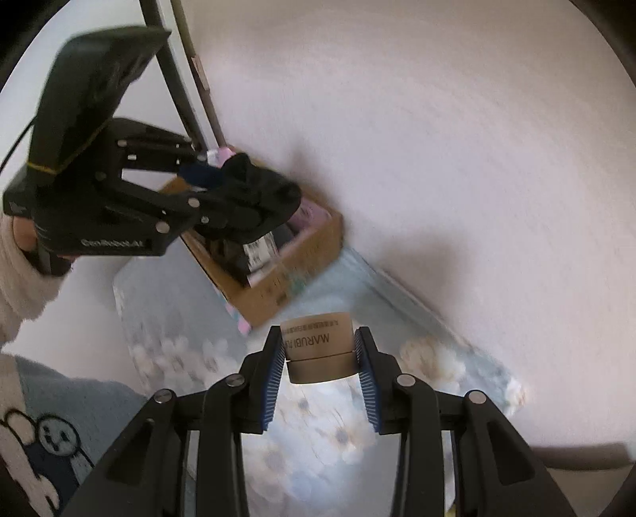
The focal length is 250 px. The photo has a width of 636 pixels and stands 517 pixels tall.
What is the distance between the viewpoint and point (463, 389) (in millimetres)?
252

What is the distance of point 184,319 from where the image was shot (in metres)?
0.356

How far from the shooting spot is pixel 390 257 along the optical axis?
347 millimetres

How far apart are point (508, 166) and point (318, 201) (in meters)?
0.274

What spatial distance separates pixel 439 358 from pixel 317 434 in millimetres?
187

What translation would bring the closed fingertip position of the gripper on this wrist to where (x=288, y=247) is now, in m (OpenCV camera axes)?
(-0.033, -0.054, 0.158)

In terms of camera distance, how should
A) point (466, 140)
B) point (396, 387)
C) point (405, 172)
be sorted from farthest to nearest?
point (405, 172) > point (466, 140) > point (396, 387)

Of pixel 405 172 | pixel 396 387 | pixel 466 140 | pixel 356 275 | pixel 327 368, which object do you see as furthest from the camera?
pixel 356 275

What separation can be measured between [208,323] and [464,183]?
0.388 meters

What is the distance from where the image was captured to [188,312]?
1.187 ft

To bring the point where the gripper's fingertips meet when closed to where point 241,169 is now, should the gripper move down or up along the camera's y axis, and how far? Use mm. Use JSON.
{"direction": "up", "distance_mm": 111}

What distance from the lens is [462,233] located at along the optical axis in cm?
23.6

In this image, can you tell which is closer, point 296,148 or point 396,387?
point 396,387

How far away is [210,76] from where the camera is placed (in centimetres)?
31.2

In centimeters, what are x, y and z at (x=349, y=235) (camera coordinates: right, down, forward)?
(5.3, -4.3, 38.3)

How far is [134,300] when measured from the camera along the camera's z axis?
0.384 metres

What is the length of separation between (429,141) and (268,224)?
0.557ft

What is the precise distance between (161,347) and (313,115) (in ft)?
1.358

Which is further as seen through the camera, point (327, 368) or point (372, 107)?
point (372, 107)

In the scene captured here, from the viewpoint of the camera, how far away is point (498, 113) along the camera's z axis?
0.126 m

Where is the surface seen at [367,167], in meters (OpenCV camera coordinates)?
(0.061, -0.113, 0.269)

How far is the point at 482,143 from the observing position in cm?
15.8

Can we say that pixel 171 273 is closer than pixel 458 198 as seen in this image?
No

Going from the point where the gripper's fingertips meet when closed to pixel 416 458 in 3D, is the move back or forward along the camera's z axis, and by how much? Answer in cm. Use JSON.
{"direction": "back", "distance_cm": 8.5}

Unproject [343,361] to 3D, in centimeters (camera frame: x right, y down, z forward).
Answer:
(1.3, 4.5, 10.6)

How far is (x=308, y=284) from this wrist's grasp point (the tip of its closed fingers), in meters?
0.233

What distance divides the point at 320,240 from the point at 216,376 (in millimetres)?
243
